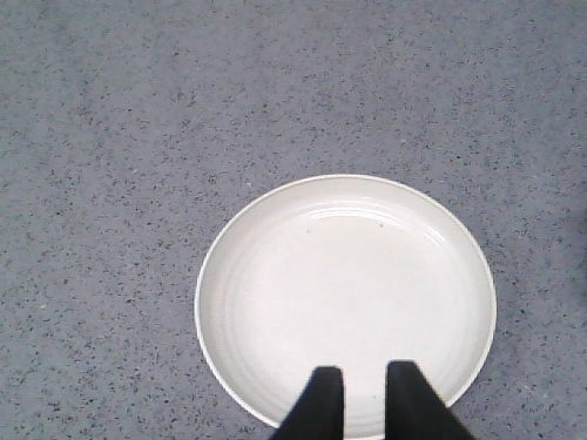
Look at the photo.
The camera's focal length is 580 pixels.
Query: how far to the white plate from the fingertips
Result: 29.4 cm
